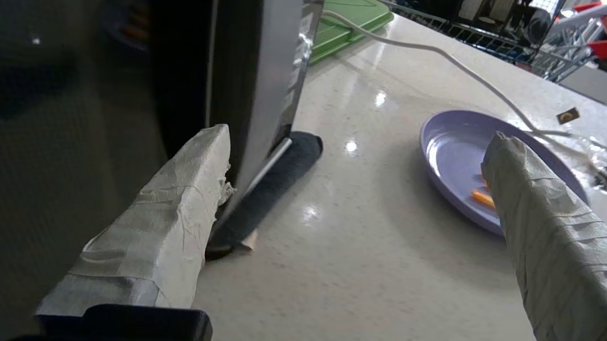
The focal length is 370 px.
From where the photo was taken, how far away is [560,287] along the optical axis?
8.0cm

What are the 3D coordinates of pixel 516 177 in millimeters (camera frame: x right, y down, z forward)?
(62, 2, 105)

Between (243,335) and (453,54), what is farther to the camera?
(453,54)

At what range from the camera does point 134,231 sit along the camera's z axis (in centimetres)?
8.4

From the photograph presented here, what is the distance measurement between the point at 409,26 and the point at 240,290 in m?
0.598

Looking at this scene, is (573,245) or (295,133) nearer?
(573,245)

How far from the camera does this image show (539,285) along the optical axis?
0.088m

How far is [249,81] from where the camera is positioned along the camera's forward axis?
13.8cm

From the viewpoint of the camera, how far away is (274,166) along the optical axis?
1.034 feet

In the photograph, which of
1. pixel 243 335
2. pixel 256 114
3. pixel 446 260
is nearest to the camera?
pixel 256 114

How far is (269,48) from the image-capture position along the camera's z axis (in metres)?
0.137

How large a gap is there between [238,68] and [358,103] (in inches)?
13.10

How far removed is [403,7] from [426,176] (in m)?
0.862

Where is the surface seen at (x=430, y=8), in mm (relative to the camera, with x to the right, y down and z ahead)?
(369, -471, 1050)

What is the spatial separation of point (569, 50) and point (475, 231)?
0.919 m

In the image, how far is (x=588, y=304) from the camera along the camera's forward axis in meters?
0.071

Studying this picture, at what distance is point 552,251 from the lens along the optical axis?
0.084 metres
